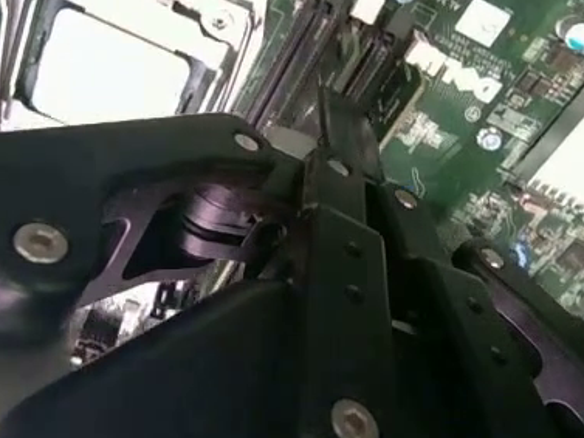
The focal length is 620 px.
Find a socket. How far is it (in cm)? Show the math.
Pixel: (130, 53)
Edges: (3, 5), (263, 41)
Apparent size = sqrt((263 - 3)^2 + (41 - 5)^2) = 262 px
Real size ≈ 7.9 cm
Depth = focal length * real size / apparent size = 620 * 7.9 / 262 = 18.7 cm
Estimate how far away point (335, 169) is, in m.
0.130
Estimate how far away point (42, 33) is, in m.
0.186
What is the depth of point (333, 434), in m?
0.063
